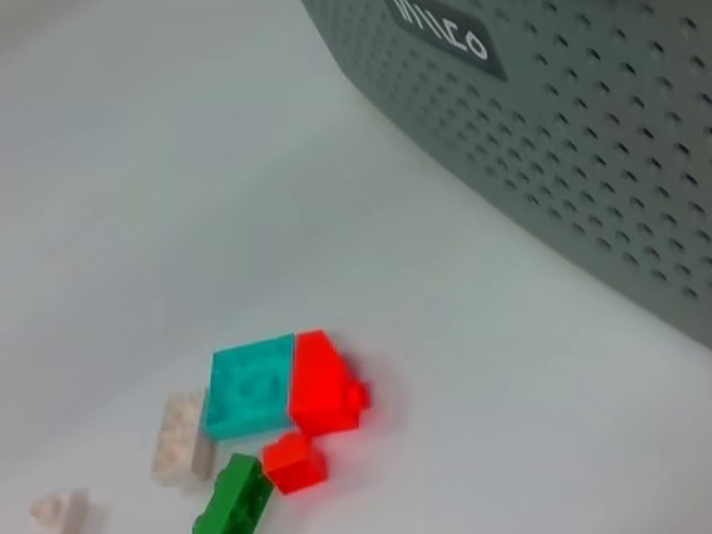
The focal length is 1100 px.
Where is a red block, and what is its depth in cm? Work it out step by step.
Pixel: (293, 467)
Opposite edges: (266, 476), (317, 451)
Size in pixels = √((317 − 266)² + (476 − 451)²) = 57 px
Actual size ≈ 1.7 cm
Distance = focal length × actual size ÷ size in pixels = 1100 × 1.7 ÷ 57 = 32.8 cm
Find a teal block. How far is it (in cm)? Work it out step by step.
Pixel: (249, 375)
Opposite edges: (246, 435), (251, 344)
Size in pixels = √((251 − 246)² + (435 − 344)²) = 91 px
Actual size ≈ 3.2 cm
Distance = focal length × actual size ÷ size in pixels = 1100 × 3.2 ÷ 91 = 38.7 cm
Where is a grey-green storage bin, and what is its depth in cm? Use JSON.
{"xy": [679, 97], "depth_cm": 22.9}
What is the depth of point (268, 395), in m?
0.361
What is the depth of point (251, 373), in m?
0.369
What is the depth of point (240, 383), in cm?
36.9
